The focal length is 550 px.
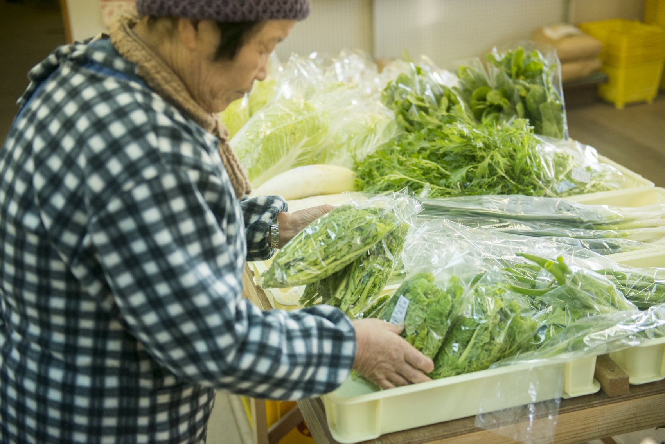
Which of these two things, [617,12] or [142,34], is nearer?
[142,34]

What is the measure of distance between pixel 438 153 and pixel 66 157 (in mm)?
1383

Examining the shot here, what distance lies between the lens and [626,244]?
1.56m

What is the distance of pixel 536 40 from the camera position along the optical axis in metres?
4.86

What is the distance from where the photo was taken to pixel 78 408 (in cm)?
87

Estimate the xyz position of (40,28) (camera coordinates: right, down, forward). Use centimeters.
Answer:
(-515, -341, 963)

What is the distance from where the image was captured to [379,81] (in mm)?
3105

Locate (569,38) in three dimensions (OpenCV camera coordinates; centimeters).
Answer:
(196, -152, 451)

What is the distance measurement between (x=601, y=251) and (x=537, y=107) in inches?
37.0

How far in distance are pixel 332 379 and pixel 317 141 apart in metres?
1.62

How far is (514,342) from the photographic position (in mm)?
1097

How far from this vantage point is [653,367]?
3.73 feet

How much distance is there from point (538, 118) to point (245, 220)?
152 centimetres

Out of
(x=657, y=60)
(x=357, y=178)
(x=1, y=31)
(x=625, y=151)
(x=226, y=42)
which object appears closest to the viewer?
(x=226, y=42)

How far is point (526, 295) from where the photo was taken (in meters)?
1.19

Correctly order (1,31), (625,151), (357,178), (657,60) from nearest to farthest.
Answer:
(357,178) < (625,151) < (657,60) < (1,31)

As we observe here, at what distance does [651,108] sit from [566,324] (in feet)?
13.7

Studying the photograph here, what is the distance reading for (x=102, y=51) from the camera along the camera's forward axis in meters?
0.81

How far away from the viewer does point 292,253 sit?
1.18 meters

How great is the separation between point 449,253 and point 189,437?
657 mm

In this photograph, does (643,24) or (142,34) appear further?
(643,24)

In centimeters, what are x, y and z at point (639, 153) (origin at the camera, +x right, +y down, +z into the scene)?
(205, -46, 364)

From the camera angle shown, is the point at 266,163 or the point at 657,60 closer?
the point at 266,163
